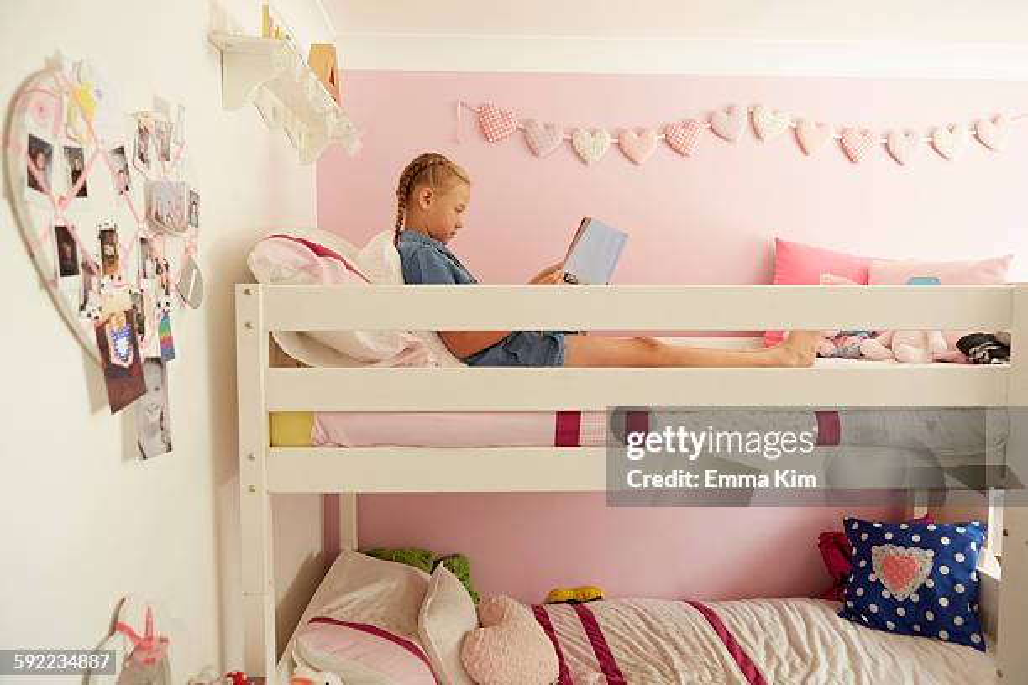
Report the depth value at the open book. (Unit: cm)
About 234 cm.
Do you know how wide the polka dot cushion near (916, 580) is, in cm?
About 36 cm.
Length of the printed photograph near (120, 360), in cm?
About 16 cm.
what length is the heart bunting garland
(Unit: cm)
About 169 cm.
